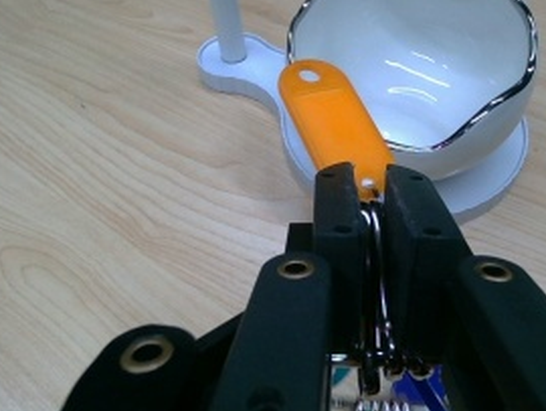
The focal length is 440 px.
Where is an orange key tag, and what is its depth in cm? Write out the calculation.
Pixel: (340, 126)
Endpoints: (306, 145), (368, 111)
Span in the image = √((368 - 306)² + (145 - 111)²) = 71 px
True span ≈ 2.9 cm
Distance from the camera = focal length · true span / span in the image = 440 · 2.9 / 71 = 18.0 cm
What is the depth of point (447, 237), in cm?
7.7
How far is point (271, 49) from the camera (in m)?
0.353
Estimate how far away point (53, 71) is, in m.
0.359
